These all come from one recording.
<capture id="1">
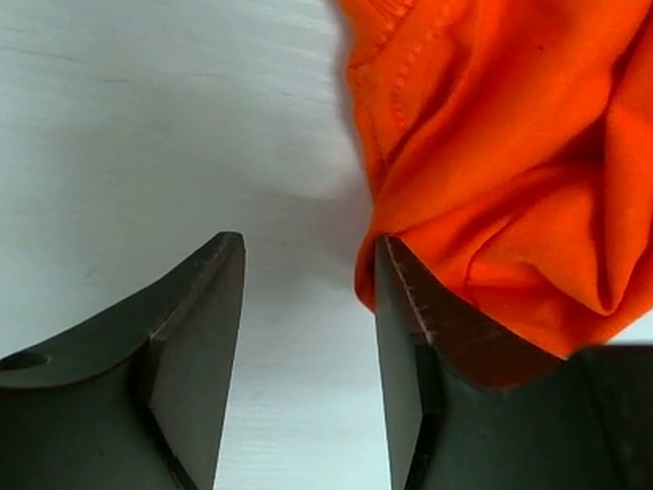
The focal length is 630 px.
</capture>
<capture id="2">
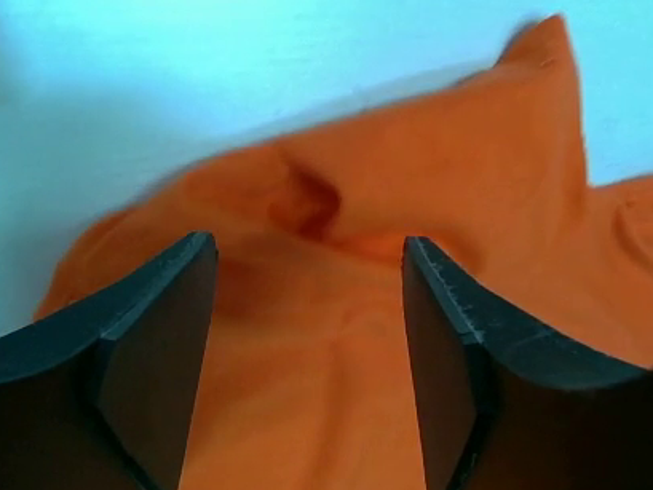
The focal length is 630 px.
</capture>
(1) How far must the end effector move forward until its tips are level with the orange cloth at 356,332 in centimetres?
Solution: Estimated 2.3 cm.
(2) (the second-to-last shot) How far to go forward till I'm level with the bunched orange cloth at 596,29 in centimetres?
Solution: Roughly 2.8 cm.
